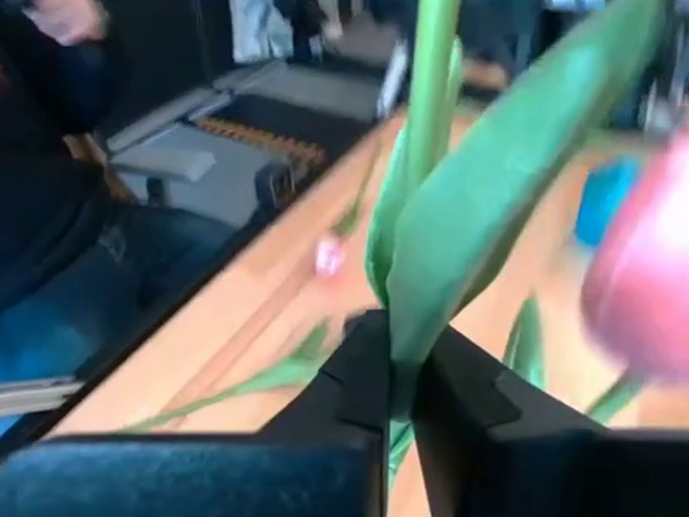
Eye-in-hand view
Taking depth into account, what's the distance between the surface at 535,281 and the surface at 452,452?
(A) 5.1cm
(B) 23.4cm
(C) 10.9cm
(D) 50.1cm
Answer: (D)
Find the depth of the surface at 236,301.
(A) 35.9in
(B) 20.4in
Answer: (B)
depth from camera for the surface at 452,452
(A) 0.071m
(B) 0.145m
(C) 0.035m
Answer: (A)
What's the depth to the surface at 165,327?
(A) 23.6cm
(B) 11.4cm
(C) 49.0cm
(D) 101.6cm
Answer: (C)
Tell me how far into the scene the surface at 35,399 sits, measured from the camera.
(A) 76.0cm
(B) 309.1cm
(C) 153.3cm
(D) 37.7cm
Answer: (D)
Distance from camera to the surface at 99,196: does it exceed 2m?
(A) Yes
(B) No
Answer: (B)
